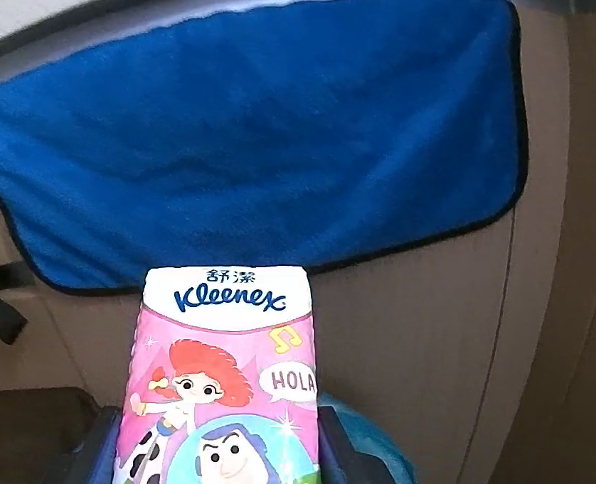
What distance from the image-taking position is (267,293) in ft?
0.41

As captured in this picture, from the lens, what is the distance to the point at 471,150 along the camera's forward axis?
26.1 cm

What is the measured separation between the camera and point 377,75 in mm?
238

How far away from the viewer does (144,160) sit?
24.8 cm

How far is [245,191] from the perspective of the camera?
26.3 cm

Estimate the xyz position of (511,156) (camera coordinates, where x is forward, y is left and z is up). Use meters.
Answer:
(0.266, -0.144, 0.060)

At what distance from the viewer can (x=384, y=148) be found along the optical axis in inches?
10.11

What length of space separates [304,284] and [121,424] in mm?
66

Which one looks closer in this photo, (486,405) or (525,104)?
(525,104)

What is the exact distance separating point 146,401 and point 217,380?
0.062 feet

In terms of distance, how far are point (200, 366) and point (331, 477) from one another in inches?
1.70

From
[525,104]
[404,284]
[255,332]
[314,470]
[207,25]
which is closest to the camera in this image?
[314,470]

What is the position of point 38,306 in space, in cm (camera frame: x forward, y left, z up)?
(29.9, 20.3, -4.7)

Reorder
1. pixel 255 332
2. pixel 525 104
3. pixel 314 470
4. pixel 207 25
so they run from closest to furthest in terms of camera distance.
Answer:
pixel 314 470 → pixel 255 332 → pixel 207 25 → pixel 525 104

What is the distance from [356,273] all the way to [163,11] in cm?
21.4

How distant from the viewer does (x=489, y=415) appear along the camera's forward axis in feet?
1.26

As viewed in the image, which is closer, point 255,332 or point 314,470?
point 314,470

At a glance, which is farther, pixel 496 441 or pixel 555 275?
pixel 496 441

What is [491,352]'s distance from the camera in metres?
0.35

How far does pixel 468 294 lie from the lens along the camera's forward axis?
0.32 m

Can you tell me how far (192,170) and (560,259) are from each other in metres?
0.28

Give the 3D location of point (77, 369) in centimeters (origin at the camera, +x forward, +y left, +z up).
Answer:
(33.0, 18.8, -10.8)

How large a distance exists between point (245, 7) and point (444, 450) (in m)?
0.43
